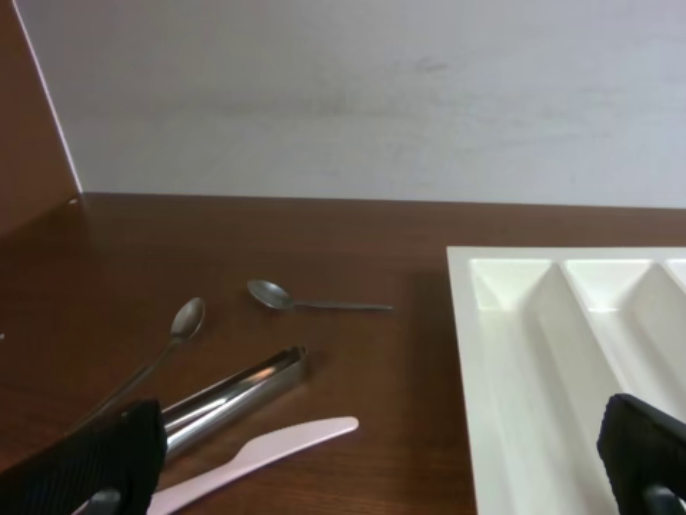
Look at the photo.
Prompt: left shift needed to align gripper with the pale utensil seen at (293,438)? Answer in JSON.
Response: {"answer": true}

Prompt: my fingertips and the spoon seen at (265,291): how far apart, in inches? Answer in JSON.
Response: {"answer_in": 13.5}

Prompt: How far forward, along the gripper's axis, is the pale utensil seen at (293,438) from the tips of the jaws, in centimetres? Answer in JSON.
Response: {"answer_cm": 14.4}

